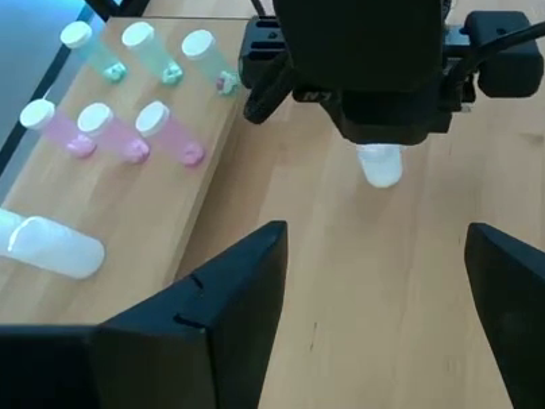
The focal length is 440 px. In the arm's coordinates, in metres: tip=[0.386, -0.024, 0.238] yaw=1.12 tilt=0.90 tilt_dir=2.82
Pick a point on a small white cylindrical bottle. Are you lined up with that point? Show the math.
Small white cylindrical bottle: at (47, 246)
Spot straight below the gripper: (409, 365)
Error right in the image ~ -0.244 m
Error up in the image ~ 0.071 m
Image right, in the arm's axes = (cos(yaw), sin(yaw)) = (cos(1.12), sin(1.12)) = (0.436, 0.900)
Image up, in the arm's axes = (-sin(yaw), cos(yaw)) = (-0.900, 0.436)
Move = error right * image right + error up * image up = -0.244 * (0.436, 0.900) + 0.071 * (-0.900, 0.436) = (-0.170, -0.189) m
Target = tip + move = (0.386, -0.024) + (-0.170, -0.189) = (0.216, -0.213) m
Distance to move = sqrt((-0.170)**2 + (-0.189)**2) = 0.254 m
Lined up (within 0.02 m)? 0.254 >= 0.02, so no
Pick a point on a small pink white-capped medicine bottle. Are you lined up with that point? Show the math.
Small pink white-capped medicine bottle: at (113, 134)
Spot straight below the gripper: (409, 365)
Error right in the image ~ -0.222 m
Error up in the image ~ 0.168 m
Image right, in the arm's axes = (cos(yaw), sin(yaw)) = (cos(1.12), sin(1.12)) = (0.436, 0.900)
Image up, in the arm's axes = (-sin(yaw), cos(yaw)) = (-0.900, 0.436)
Move = error right * image right + error up * image up = -0.222 * (0.436, 0.900) + 0.168 * (-0.900, 0.436) = (-0.248, -0.127) m
Target = tip + move = (0.386, -0.024) + (-0.248, -0.127) = (0.138, -0.151) m
Distance to move = sqrt((-0.248)**2 + (-0.127)**2) = 0.279 m
Lined up (within 0.02 m)? 0.279 >= 0.02, so no
